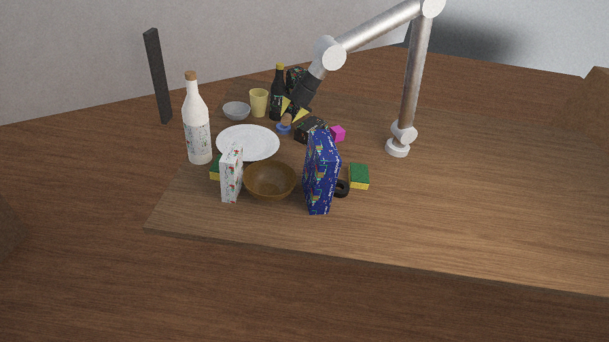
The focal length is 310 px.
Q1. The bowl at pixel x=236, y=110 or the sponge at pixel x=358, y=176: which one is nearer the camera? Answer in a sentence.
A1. Looking at the bowl at pixel x=236, y=110 and the sponge at pixel x=358, y=176, what sits nearer the lens is the sponge.

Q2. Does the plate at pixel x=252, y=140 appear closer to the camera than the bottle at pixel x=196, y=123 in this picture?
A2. No

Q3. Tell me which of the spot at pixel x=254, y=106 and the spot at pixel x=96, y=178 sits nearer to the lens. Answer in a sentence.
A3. Of the spot at pixel x=254, y=106 and the spot at pixel x=96, y=178, the lower depth value goes to the spot at pixel x=254, y=106.

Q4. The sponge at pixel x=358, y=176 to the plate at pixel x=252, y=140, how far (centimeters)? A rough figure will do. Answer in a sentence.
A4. The sponge at pixel x=358, y=176 and the plate at pixel x=252, y=140 sit about 41cm from each other.

